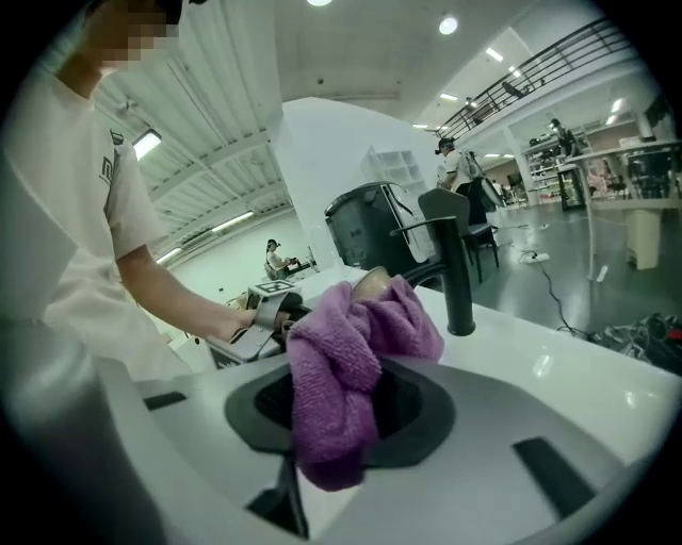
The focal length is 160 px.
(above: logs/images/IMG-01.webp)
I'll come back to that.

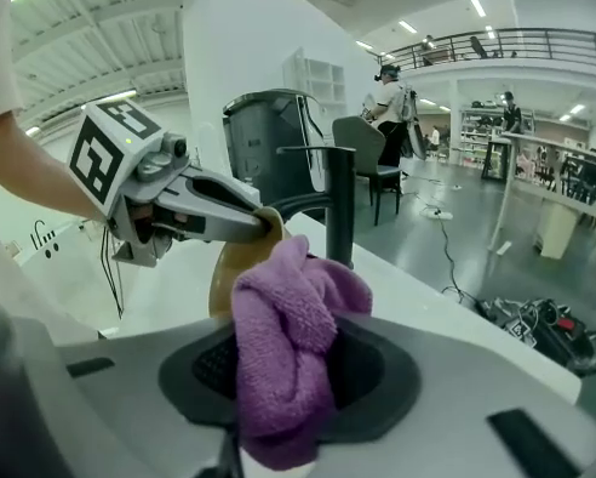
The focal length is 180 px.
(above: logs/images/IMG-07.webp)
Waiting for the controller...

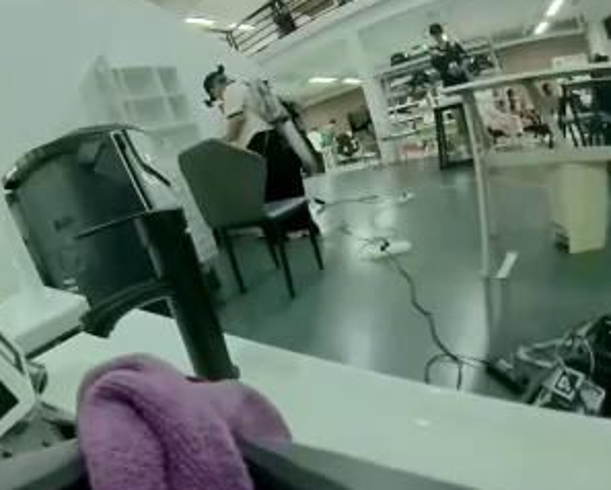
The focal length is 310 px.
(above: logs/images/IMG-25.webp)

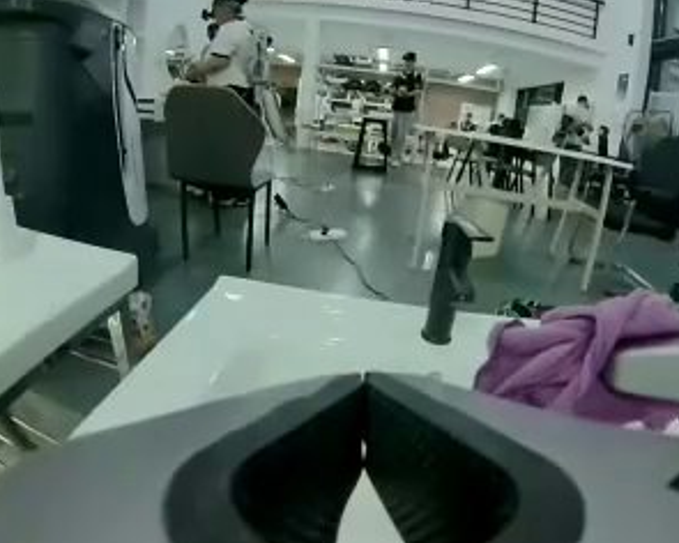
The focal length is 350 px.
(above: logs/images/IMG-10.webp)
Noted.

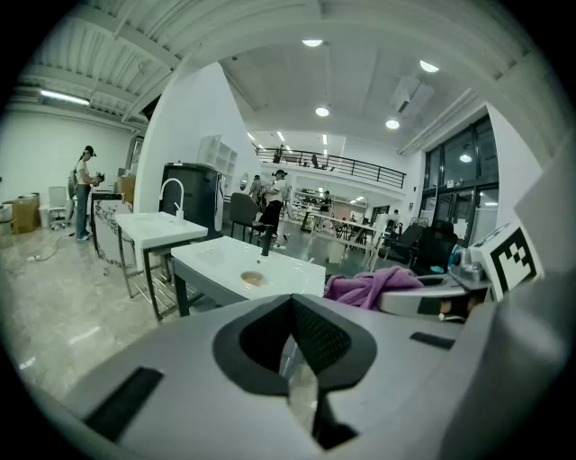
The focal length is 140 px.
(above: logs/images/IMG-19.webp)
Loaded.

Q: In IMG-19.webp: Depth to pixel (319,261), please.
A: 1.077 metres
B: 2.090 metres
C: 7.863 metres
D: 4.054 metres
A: B
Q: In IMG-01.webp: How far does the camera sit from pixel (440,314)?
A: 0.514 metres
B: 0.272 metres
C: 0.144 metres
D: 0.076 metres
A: B
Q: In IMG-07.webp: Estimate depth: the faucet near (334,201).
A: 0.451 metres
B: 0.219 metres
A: B
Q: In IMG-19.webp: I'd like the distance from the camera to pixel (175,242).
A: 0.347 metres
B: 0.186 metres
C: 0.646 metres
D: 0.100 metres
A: C
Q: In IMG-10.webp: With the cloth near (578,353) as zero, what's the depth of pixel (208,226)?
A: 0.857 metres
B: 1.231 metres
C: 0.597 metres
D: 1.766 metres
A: D
